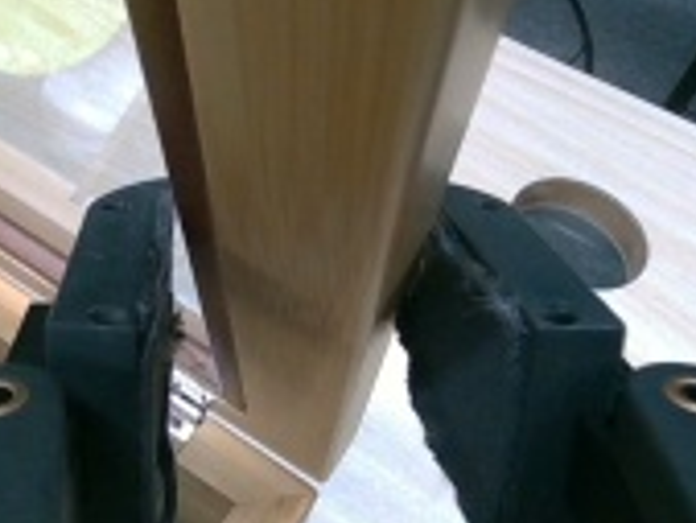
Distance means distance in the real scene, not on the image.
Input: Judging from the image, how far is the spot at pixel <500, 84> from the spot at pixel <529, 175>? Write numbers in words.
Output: five centimetres
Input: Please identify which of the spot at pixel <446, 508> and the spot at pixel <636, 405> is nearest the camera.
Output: the spot at pixel <636, 405>
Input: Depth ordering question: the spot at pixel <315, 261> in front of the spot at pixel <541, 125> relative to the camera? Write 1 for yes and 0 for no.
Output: 1
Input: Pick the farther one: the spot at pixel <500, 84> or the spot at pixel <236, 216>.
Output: the spot at pixel <500, 84>
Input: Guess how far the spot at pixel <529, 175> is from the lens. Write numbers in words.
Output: thirty-five centimetres
